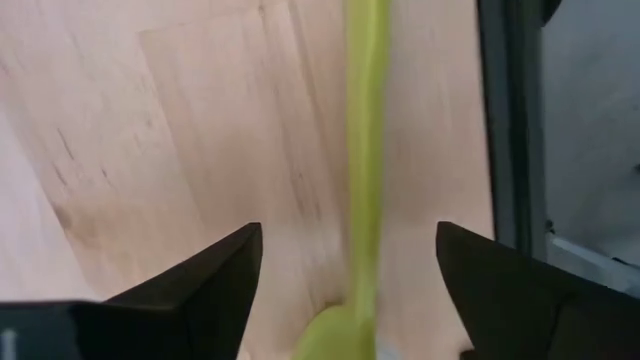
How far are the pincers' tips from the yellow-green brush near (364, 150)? 3.0 cm
